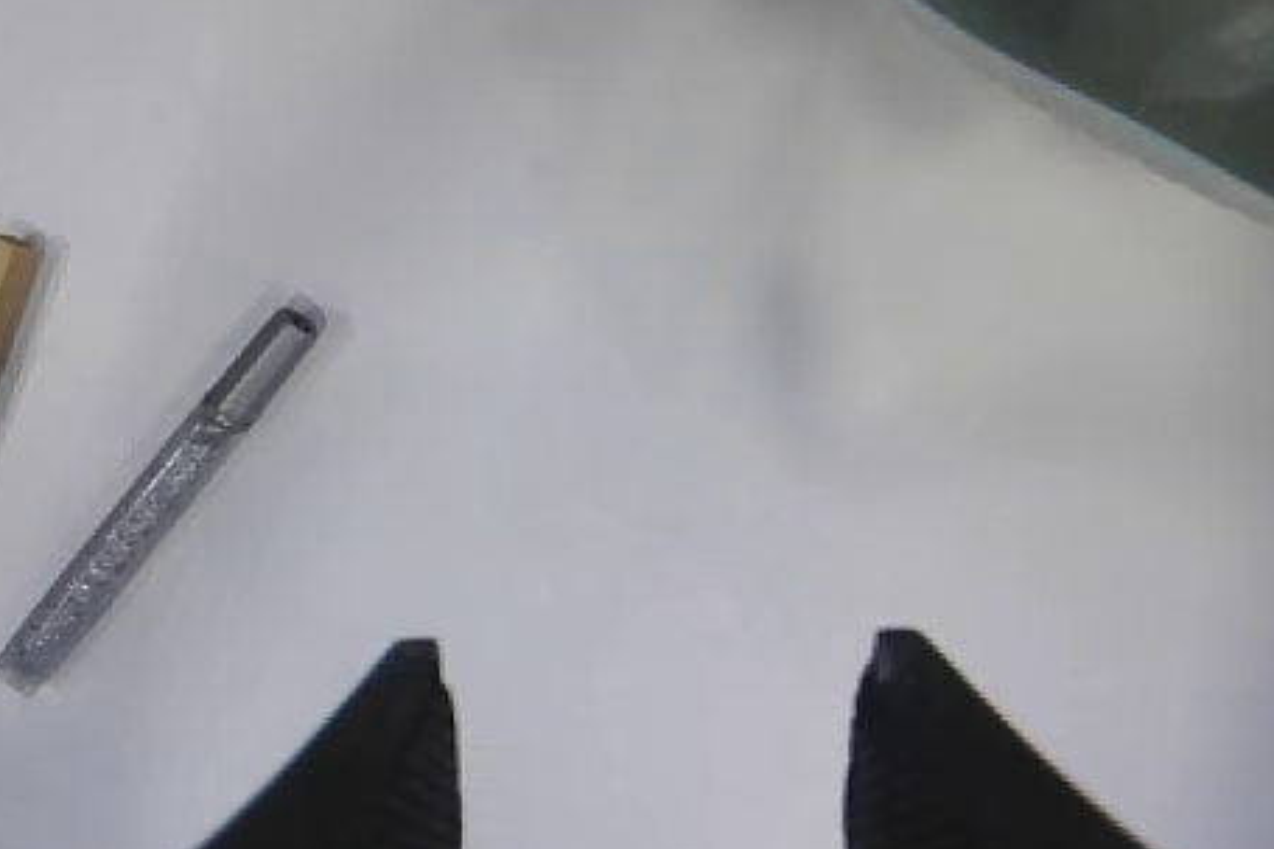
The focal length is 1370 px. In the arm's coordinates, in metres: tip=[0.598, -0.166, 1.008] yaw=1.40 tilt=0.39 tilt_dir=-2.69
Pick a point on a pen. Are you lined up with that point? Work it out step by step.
Pen: pixel (200, 444)
Going straight down, the gripper lands at: (837, 393)
Gap right in the picture ≈ -0.163 m
Gap up in the picture ≈ -0.016 m
Picture right, in the arm's axes = (cos(yaw), sin(yaw)) = (cos(1.40), sin(1.40)) = (0.170, 0.985)
Picture up, in the arm's axes = (-sin(yaw), cos(yaw)) = (-0.985, 0.170)
Move = gap right × picture right + gap up × picture up = -0.163 × (0.170, 0.985) + (-0.016) × (-0.985, 0.170) = (-0.012, -0.163) m
New position = tip + move = (0.598, -0.166) + (-0.012, -0.163) = (0.586, -0.329) m
Length of the move = √((-0.012)² + (-0.163)²) = 0.163 m
Lined up (within 0.02 m)? 0.163 ≥ 0.02, so no
